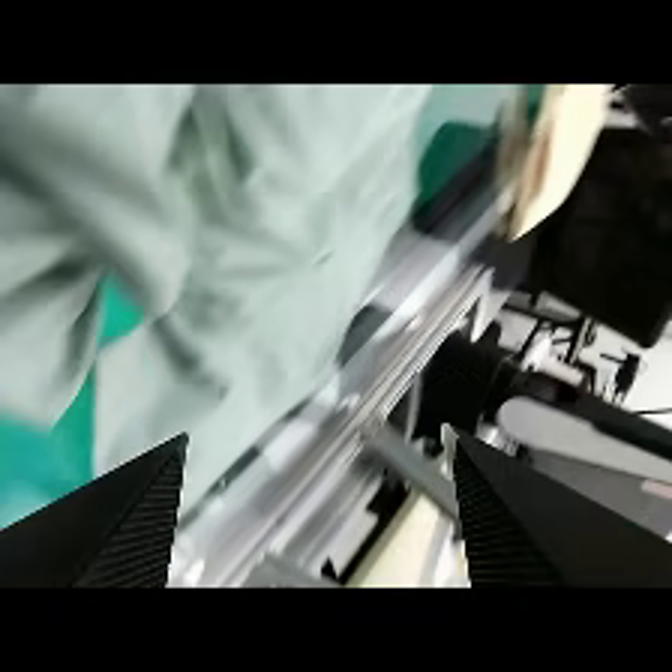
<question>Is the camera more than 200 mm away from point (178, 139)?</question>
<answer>yes</answer>
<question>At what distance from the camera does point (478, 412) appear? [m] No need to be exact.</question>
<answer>around 0.78 m</answer>
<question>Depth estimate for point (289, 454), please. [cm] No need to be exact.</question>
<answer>around 59 cm</answer>
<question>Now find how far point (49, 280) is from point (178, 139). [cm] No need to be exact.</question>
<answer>around 9 cm</answer>
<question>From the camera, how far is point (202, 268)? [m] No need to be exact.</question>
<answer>around 0.38 m</answer>
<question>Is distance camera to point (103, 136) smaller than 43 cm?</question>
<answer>yes</answer>
